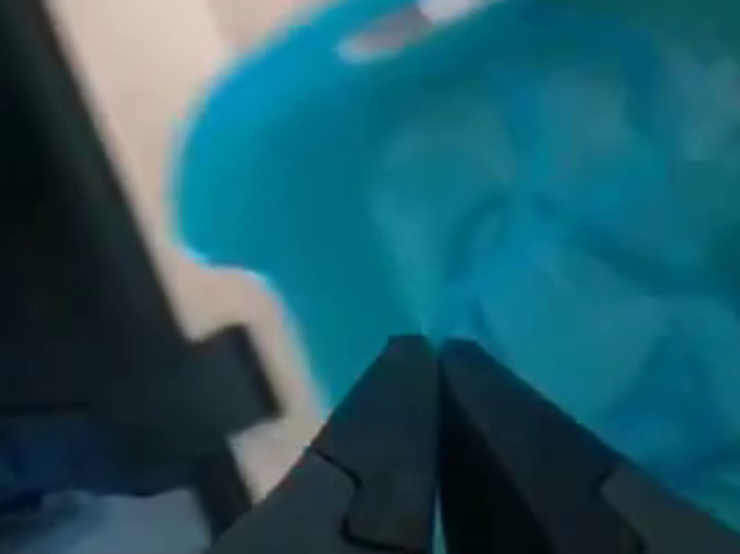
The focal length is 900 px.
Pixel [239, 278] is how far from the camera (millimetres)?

Depth: 217 mm.

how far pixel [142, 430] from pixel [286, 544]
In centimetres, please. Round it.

Straight line: 18 cm.

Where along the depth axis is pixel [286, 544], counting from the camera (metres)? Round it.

0.06 m, roughly.

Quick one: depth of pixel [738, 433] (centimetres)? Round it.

Somewhere near 17 cm.

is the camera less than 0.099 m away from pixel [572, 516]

yes

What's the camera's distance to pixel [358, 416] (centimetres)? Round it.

Depth: 8 cm.

